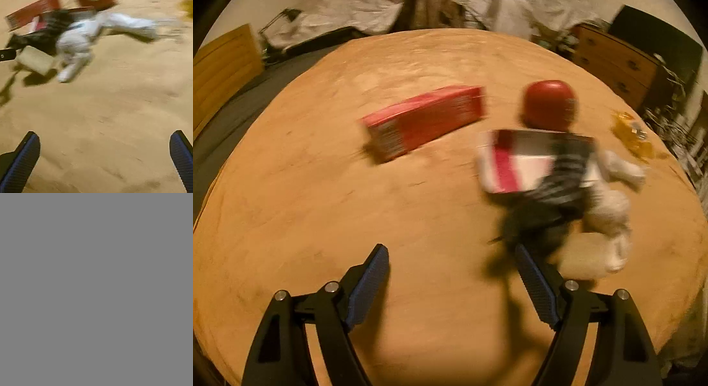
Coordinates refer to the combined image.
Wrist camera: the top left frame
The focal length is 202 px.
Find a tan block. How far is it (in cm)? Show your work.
Location: (36, 59)
Opposite edges: (30, 71), (40, 50)
Apparent size = sqrt((40 - 30)^2 + (71 - 50)^2) = 23 px
Physical size ≈ 3.3 cm
Distance = focal length * physical size / apparent size = 202 * 3.3 / 23 = 29.0 cm
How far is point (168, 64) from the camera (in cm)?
24.5
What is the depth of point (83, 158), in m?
0.200
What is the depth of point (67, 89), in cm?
26.2
